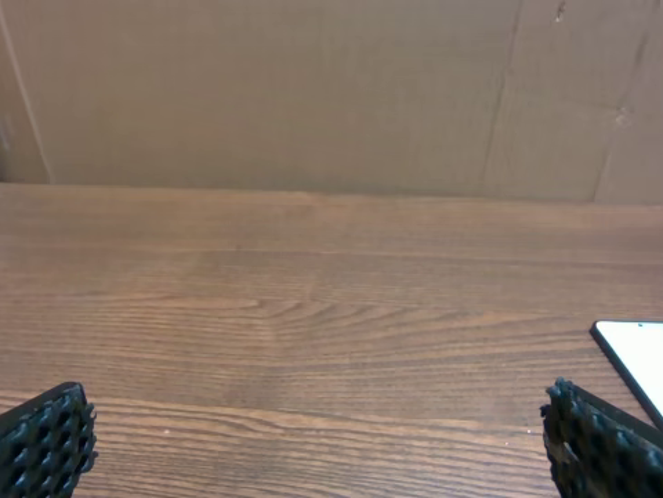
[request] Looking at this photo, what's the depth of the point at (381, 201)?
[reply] about 60.2 cm
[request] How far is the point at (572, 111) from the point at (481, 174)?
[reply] about 12.7 cm
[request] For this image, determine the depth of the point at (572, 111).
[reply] about 55.9 cm
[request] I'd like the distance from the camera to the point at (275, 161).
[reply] about 63.0 cm
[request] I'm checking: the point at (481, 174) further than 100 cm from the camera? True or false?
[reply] false
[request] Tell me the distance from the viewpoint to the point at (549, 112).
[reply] about 56.1 cm
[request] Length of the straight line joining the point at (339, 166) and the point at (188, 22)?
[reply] about 26.3 cm
